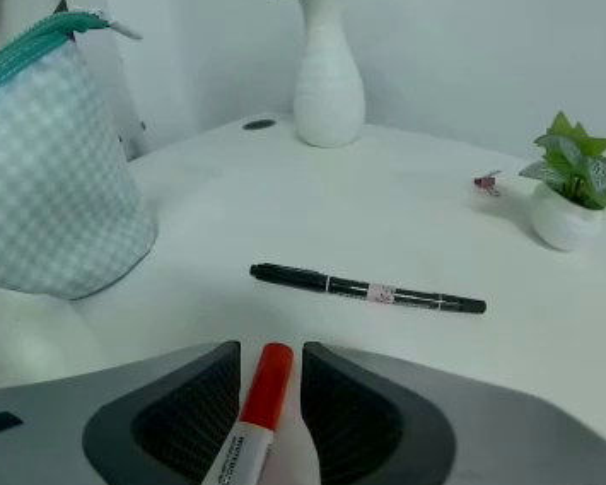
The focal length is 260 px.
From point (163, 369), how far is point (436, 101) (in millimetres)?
580

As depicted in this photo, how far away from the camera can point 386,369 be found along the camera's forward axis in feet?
0.287

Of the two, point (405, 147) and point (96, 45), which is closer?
point (405, 147)

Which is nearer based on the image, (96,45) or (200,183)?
(200,183)

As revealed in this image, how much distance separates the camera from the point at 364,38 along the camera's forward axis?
42.6 centimetres

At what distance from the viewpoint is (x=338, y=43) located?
0.863 ft

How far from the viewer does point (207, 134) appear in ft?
1.523

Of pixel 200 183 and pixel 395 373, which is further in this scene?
pixel 200 183

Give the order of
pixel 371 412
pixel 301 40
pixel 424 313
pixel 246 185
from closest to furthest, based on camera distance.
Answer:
pixel 371 412
pixel 424 313
pixel 246 185
pixel 301 40

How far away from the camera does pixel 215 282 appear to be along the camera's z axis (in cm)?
17.4

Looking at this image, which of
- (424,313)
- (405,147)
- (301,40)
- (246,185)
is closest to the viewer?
(424,313)

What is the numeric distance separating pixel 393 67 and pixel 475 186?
1.159ft

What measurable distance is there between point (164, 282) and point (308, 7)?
0.337m

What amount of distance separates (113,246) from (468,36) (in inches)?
23.71

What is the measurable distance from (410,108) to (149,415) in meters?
0.591

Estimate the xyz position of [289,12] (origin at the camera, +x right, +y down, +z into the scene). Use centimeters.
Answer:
(-1.9, -51.3, 44.9)

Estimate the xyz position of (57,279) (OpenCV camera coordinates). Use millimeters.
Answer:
(-167, 30, 132)

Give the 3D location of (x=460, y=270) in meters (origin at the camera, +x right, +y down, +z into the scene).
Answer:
(0.106, 0.020, 0.162)

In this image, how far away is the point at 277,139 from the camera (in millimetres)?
393

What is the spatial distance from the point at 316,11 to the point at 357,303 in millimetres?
320

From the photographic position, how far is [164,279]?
0.179 meters

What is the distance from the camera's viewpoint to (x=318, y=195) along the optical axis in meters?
0.250

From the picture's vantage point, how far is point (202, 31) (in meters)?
0.568
